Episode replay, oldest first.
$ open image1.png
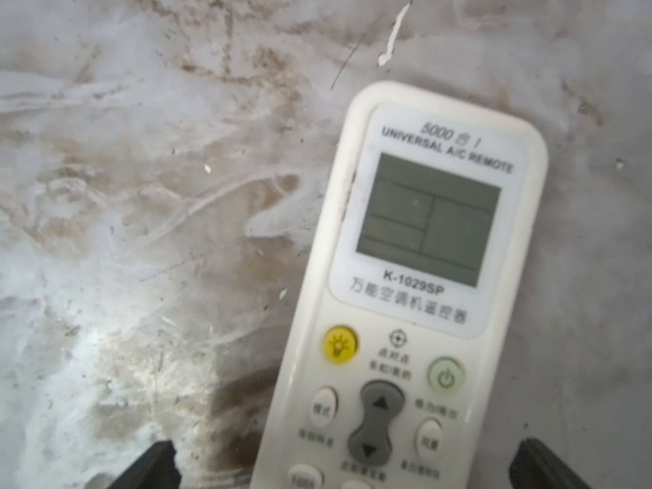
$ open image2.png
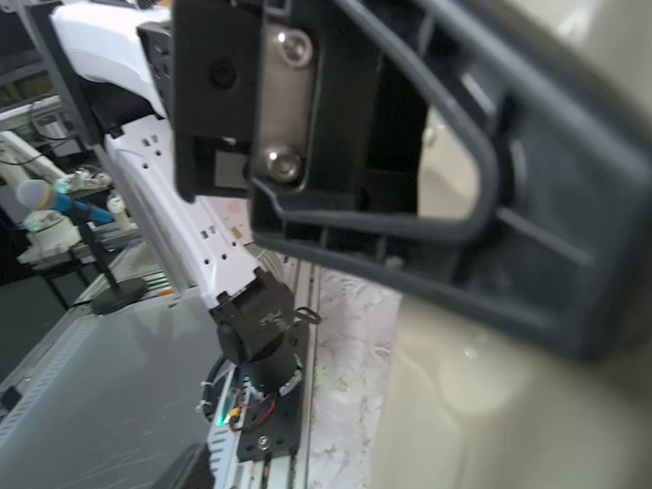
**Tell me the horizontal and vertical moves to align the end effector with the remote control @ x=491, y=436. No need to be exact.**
right 2 cm, up 5 cm

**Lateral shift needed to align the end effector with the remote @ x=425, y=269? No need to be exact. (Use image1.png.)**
right 2 cm

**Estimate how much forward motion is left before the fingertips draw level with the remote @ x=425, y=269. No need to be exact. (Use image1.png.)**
2 cm

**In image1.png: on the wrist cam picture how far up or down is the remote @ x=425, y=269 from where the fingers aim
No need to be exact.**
up 4 cm

